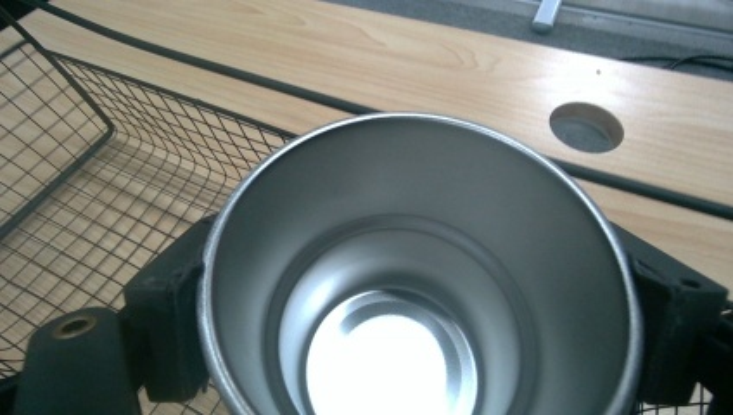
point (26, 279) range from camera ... 22.5 cm
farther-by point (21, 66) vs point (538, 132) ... 8.1 cm
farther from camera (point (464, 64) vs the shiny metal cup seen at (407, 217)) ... point (464, 64)
